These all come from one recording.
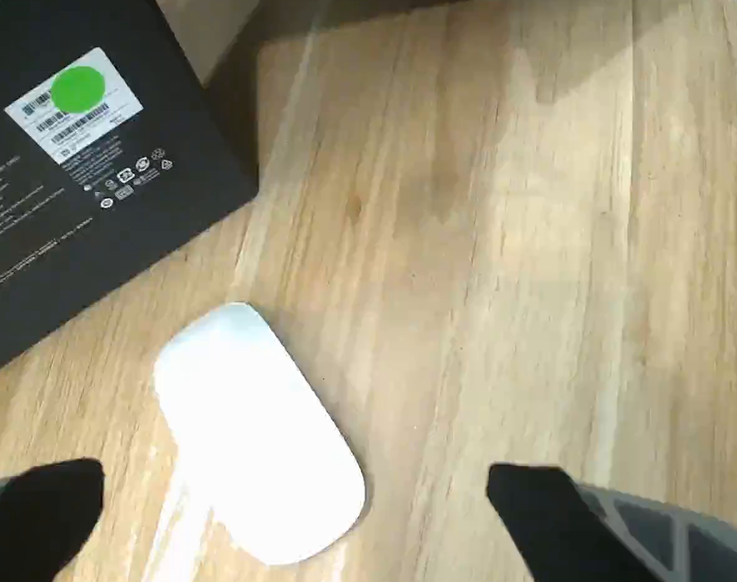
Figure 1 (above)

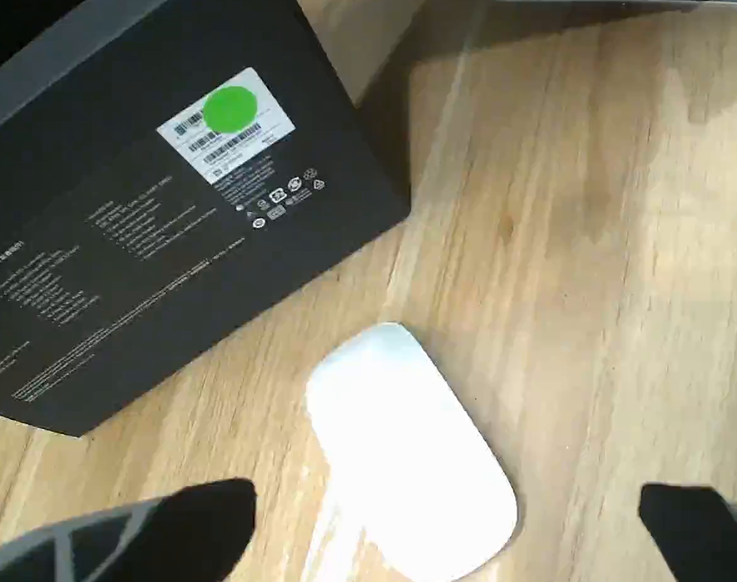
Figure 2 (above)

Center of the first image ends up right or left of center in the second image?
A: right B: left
A
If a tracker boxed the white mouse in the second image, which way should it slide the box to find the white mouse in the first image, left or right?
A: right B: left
B
